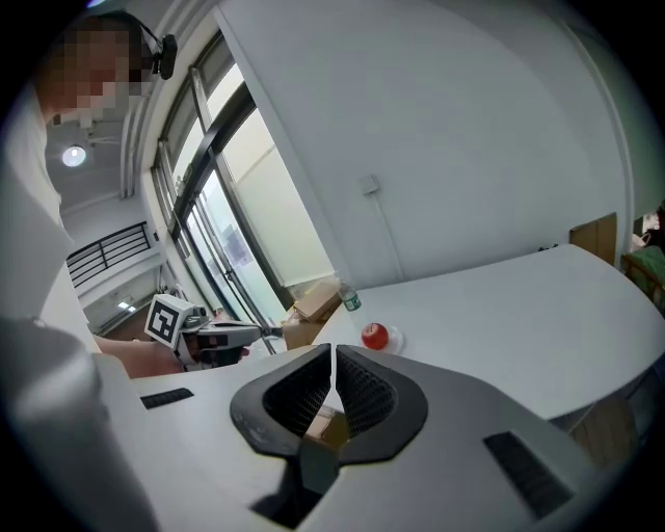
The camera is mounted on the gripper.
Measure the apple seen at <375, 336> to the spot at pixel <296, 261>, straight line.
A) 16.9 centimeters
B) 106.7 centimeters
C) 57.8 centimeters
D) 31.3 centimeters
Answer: B)
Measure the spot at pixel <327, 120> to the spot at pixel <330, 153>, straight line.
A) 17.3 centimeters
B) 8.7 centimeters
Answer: A)
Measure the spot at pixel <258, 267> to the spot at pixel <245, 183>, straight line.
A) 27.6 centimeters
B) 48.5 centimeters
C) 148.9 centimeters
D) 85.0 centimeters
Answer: D)
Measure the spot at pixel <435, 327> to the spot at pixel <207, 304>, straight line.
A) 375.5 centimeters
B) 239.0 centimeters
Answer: A)
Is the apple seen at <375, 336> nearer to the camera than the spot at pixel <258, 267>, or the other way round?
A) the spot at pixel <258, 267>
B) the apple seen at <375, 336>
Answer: B)
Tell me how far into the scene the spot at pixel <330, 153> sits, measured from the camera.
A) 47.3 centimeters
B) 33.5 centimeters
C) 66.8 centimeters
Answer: C)
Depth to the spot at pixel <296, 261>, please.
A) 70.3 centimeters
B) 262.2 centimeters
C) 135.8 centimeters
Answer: C)
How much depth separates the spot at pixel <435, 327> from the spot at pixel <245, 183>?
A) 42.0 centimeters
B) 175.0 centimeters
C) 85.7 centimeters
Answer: C)
